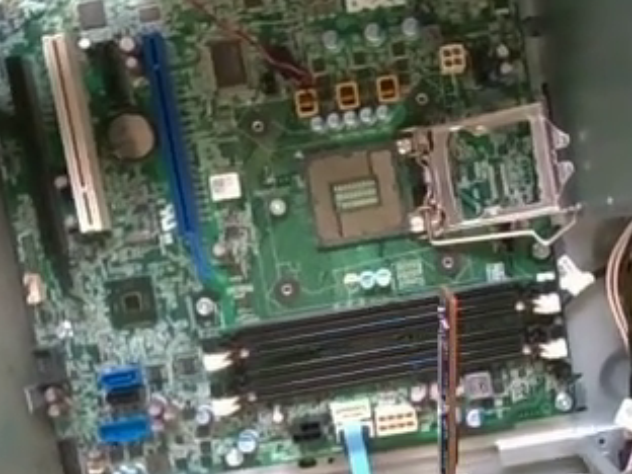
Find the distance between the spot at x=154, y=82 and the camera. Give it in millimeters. 361 millimeters.
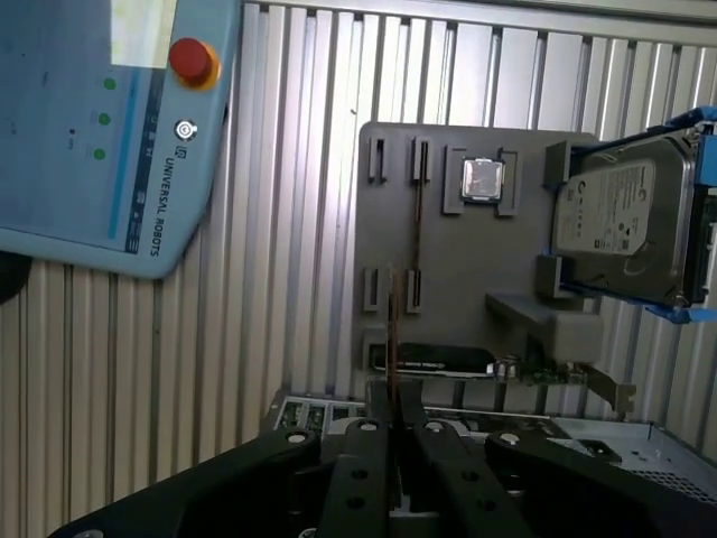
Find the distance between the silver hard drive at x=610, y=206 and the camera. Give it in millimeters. 303 millimeters.
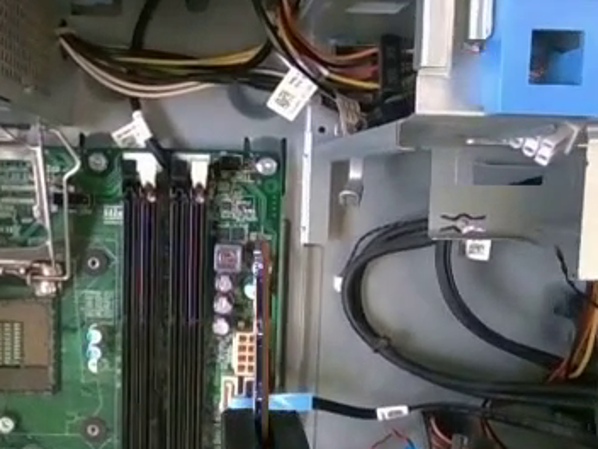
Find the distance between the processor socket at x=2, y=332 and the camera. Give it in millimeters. 276 millimeters.
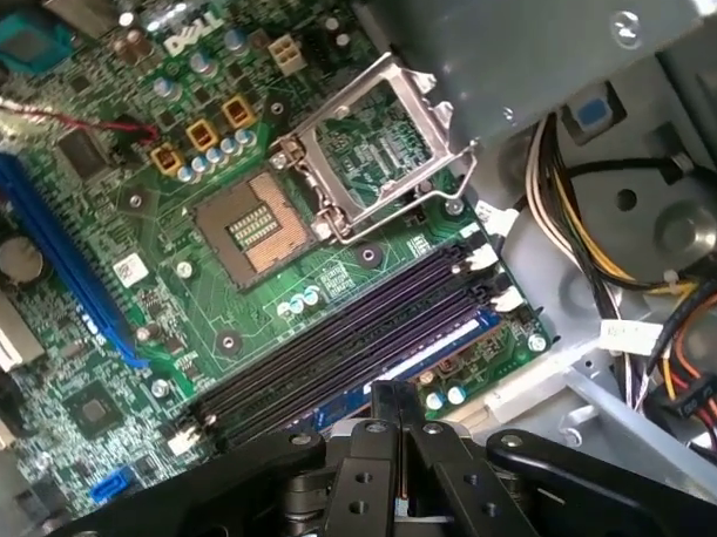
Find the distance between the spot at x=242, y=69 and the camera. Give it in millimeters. 197 millimeters.
